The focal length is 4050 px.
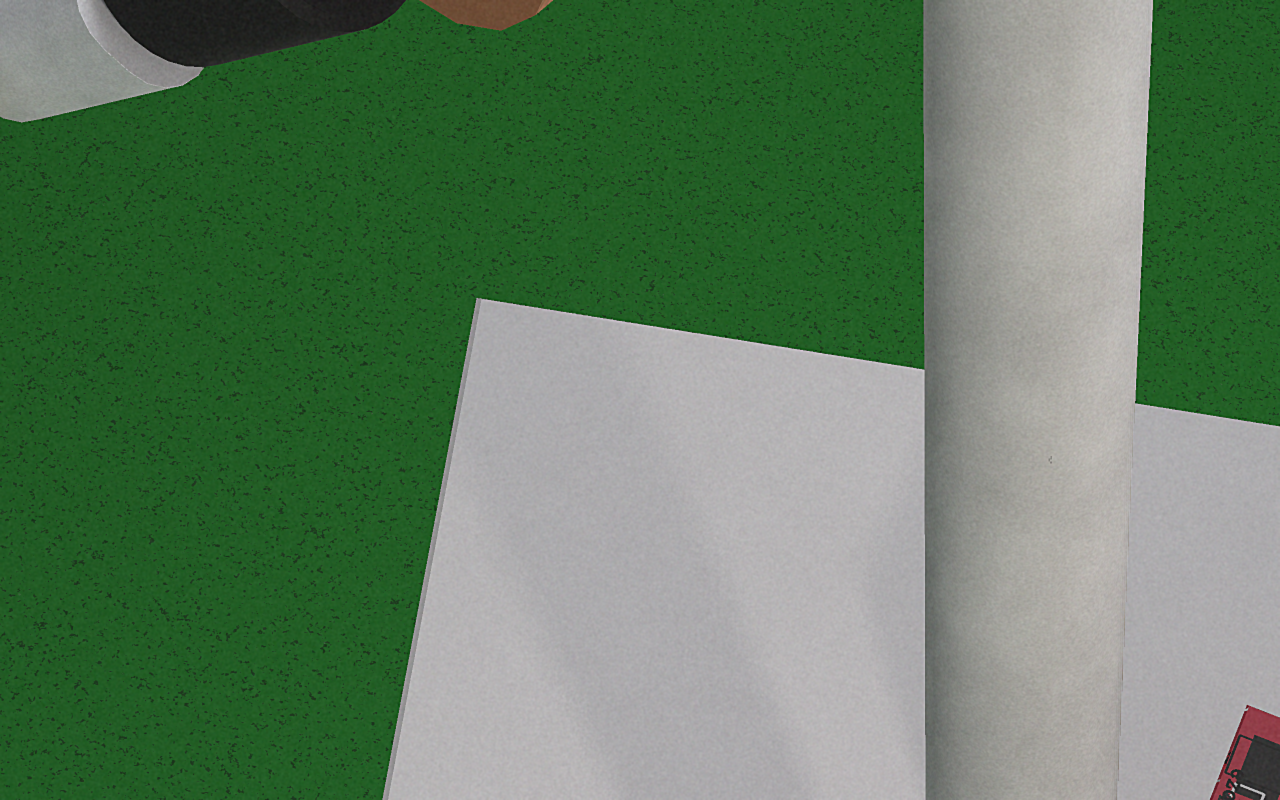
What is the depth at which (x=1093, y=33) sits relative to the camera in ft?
2.79

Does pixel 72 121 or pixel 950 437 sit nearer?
pixel 950 437

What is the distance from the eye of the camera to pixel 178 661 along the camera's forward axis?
2.26 meters

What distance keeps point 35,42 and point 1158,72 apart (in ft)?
5.53

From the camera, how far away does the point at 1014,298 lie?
89.8 cm

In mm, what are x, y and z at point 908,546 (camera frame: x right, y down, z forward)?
(98, 53, 1478)

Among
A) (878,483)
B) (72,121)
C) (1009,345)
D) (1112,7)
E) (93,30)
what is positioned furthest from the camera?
(72,121)

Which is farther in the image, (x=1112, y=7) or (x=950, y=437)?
(x=950, y=437)

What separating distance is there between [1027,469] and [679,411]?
0.58 meters

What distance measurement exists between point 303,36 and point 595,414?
1.606ft

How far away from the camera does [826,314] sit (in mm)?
2488

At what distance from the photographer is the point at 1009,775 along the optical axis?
3.288ft

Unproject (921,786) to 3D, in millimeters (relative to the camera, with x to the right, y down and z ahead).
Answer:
(98, 134, 1408)

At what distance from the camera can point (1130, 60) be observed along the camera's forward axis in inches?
34.01

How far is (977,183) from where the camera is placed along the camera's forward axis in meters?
0.88

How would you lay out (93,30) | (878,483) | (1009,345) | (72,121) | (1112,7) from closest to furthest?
(1112,7), (1009,345), (93,30), (878,483), (72,121)

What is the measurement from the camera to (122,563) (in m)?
2.30

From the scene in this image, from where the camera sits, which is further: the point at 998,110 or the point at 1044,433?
the point at 1044,433

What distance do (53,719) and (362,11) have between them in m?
1.25

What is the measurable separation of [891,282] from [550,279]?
0.699 ft

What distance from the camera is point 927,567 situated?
3.231 feet

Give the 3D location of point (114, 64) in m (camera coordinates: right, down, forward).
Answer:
(-0.136, -0.087, 1.050)

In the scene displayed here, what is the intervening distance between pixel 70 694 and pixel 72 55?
1220mm
